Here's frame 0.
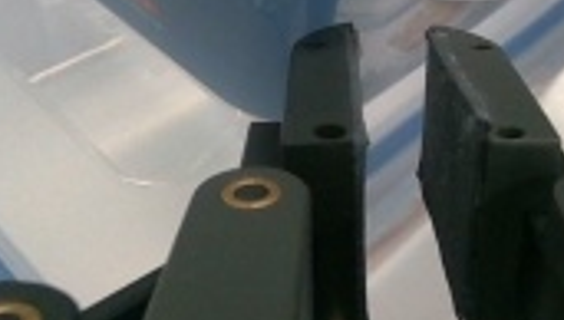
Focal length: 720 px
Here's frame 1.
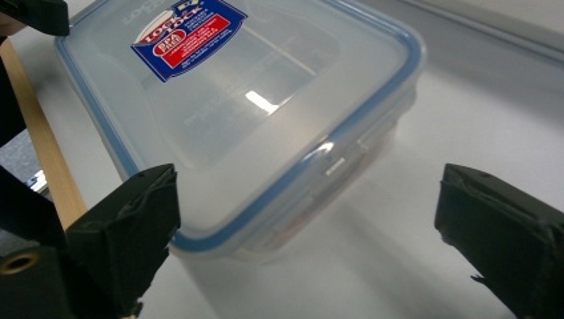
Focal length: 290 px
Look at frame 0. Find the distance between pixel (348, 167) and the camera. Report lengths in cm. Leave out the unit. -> 7.9
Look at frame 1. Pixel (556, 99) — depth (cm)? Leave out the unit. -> 15.7
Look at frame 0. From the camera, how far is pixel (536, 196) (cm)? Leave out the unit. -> 7.7
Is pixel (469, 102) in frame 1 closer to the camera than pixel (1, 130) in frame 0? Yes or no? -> no
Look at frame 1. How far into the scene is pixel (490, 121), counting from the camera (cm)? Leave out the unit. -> 16.0
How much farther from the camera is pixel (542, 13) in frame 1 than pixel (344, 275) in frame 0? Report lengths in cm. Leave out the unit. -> 8.3
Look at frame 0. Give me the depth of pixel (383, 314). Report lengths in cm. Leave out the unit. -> 18.3
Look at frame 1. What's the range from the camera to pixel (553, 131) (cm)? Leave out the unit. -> 15.0
